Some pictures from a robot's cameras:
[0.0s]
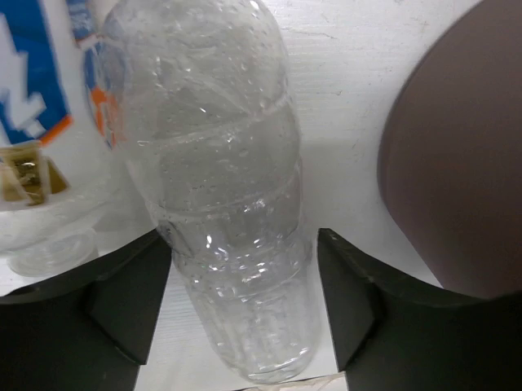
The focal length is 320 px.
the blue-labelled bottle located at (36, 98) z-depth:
76 millimetres
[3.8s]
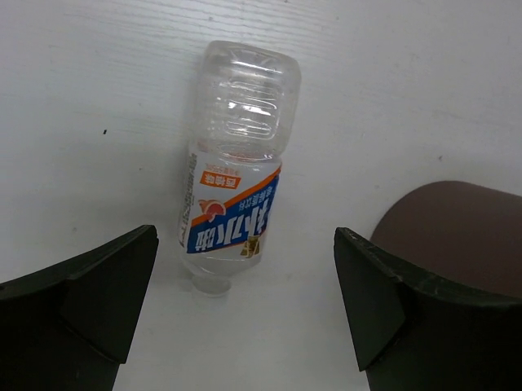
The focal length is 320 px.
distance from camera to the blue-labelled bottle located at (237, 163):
204 millimetres
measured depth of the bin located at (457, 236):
240 millimetres
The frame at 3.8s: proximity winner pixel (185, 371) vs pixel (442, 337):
pixel (442, 337)
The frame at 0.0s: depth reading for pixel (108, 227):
170 millimetres
